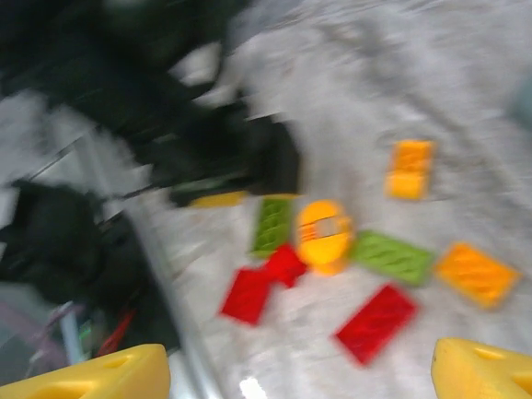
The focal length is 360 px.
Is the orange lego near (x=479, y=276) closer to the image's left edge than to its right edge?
No.
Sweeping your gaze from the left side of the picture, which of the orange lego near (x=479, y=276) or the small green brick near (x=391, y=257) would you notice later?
The orange lego.
